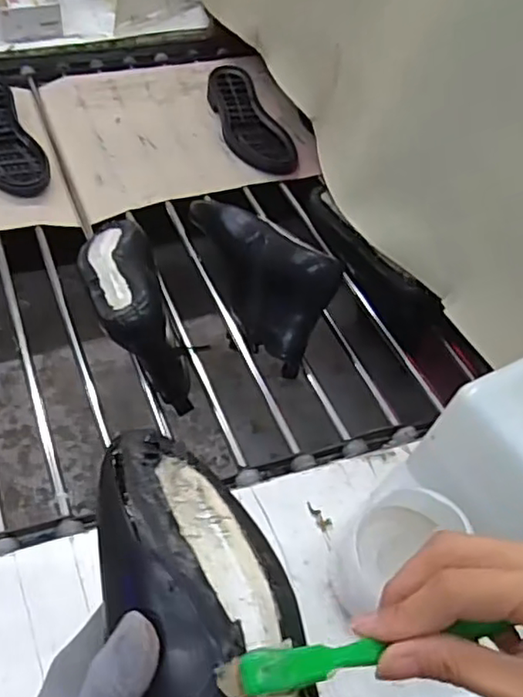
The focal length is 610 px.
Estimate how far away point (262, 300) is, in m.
0.660
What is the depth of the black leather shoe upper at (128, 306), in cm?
66.4
